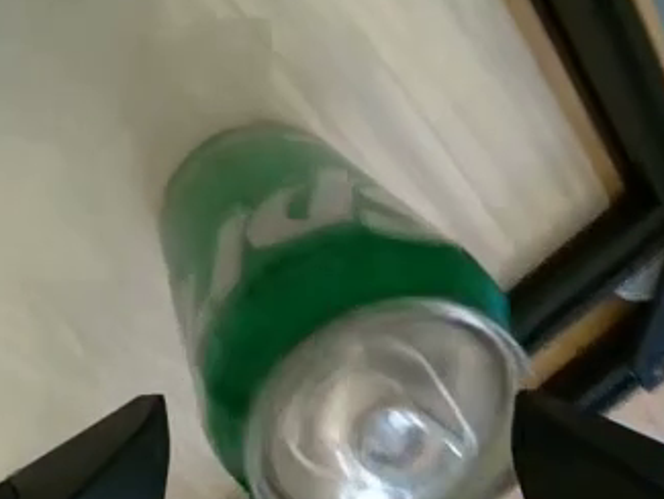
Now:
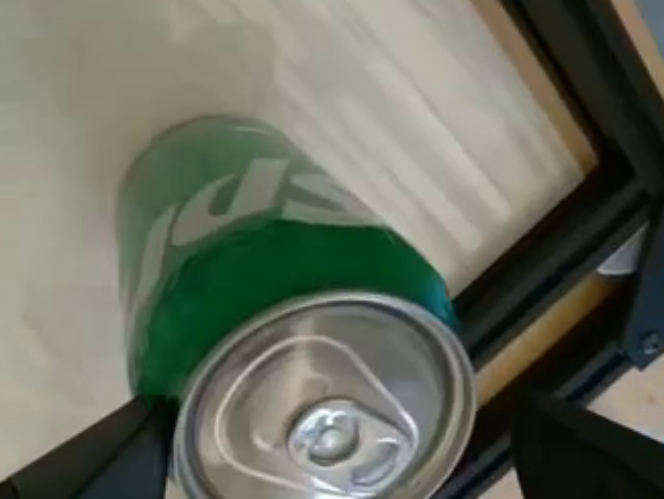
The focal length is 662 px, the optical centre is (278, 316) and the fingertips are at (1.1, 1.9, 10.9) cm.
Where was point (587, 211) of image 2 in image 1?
[612, 236]
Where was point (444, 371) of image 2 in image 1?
[502, 380]
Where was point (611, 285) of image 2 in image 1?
[624, 311]
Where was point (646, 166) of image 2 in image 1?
out of view
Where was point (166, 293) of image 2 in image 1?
[248, 293]
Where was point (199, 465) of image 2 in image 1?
[268, 463]
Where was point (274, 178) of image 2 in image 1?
[345, 188]
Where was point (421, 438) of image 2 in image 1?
[477, 443]
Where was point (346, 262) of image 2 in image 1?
[418, 271]
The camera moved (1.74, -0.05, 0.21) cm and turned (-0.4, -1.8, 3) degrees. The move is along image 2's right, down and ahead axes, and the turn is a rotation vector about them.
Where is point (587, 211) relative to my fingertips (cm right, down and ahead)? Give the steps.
Match in image 1: (612, 236)
Lens distortion: small
Without the rotation = (612, 236) rotated by (0.4, 1.8, -3) degrees = (634, 212)
Disparity in x = 634 − 587 = 47 px
Pixels from centre = 634 − 278 = 356 px
Depth = (focal length × move right − pixels from centre × move ahead) ÷ disparity = (662 × 1.74 − 356 × 0.21) ÷ 47 = (1151.88 − 74.76) ÷ 47 = 1077.12 ÷ 47 = 22.9 cm
Right of the camera = (x − centre x) × depth ÷ focal length = (587 − 278) × 22.9 ÷ 662 = 10.7 cm
Down from the camera = (y − centre y) × depth ÷ focal length = (211 − 316) × 22.9 ÷ 662 = -3.6 cm
From the fingertips = (right, down, depth) − fingertips = (10.7, -3.6, 22.9) − (1.1, 1.9, 10.9) = (9.6, -5.5, 12.0) cm
Would closing now pinch that exact spot? no
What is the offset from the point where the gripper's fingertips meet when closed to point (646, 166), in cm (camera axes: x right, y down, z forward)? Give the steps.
Match in image 1: out of view, so can't triangulate
Estimated depth ≈ 23.1 cm
Right of the camera ≈ 13.0 cm
Down from the camera ≈ -5.3 cm
From the fingertips = (right, down, depth) − fingertips = (13.0, -5.3, 23.1) − (1.1, 1.9, 10.9) = (11.9, -7.2, 12.2) cm
Would closing now pinch that exact spot? no
